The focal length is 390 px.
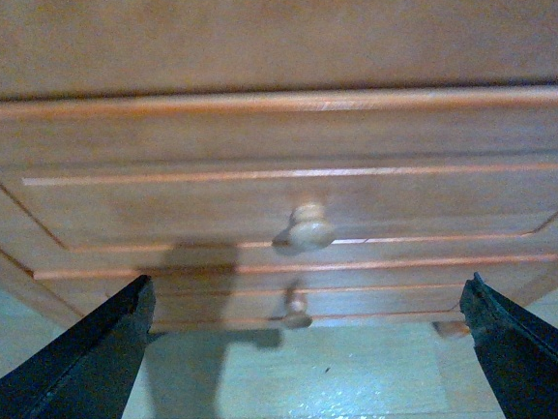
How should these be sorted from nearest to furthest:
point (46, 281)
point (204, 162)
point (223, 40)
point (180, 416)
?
point (223, 40)
point (204, 162)
point (46, 281)
point (180, 416)

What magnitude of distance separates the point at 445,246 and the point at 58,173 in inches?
7.43

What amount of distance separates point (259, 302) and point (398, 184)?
0.149 meters

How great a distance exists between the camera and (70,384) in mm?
65

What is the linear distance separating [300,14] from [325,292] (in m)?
0.193

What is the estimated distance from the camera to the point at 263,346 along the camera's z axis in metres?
0.459

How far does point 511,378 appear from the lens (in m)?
0.083

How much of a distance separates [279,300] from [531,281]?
164mm

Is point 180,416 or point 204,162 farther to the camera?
point 180,416

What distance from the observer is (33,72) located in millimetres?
113

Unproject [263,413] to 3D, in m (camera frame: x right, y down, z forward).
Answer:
(-0.017, 0.226, 0.423)

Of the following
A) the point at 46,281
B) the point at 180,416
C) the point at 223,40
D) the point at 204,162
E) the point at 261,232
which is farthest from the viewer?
the point at 180,416

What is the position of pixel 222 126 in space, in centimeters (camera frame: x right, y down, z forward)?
(-1.8, -2.7, 12.6)

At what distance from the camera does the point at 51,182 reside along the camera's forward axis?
0.150 m

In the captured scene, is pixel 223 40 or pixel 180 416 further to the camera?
pixel 180 416

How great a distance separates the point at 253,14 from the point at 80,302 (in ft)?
0.775

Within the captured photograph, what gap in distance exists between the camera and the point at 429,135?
13.3 centimetres

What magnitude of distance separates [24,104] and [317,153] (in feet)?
0.321

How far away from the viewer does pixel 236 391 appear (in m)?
0.435

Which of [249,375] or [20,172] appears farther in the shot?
[249,375]

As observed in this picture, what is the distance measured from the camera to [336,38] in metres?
0.106

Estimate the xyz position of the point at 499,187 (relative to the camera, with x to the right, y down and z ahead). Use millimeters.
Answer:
(92, -9, 162)

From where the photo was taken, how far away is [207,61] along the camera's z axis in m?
0.111
